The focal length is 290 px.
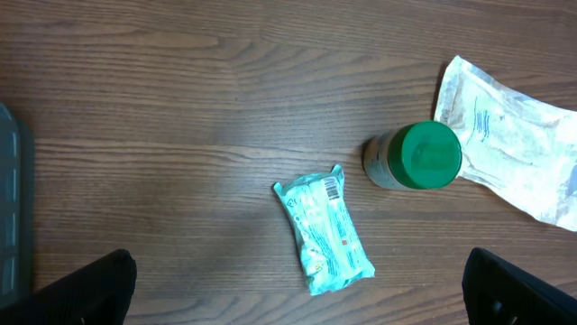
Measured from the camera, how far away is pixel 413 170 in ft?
0.892

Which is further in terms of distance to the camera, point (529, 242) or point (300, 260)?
point (529, 242)

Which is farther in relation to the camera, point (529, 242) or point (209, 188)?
point (529, 242)

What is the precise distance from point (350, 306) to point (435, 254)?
0.411ft

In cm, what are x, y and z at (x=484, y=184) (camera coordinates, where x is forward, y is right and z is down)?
(36.8, 24.7, 2.7)

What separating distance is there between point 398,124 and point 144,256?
32.7 cm

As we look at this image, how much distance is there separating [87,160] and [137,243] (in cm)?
9.9

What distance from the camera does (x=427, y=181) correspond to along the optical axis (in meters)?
0.274

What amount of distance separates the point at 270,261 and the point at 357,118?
195mm

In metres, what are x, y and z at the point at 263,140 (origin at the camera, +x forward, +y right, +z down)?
(0.331, -0.029, -0.026)

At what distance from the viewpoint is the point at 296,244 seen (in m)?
0.330

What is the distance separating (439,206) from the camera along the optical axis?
0.368m

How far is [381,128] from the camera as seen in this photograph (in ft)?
1.184

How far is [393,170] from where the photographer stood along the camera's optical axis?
0.284 m

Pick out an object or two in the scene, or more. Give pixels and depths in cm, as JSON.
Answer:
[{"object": "teal snack packet", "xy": [325, 232], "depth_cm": 31.2}]

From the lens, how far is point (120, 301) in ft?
0.281

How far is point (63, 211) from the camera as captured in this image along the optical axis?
28.8cm
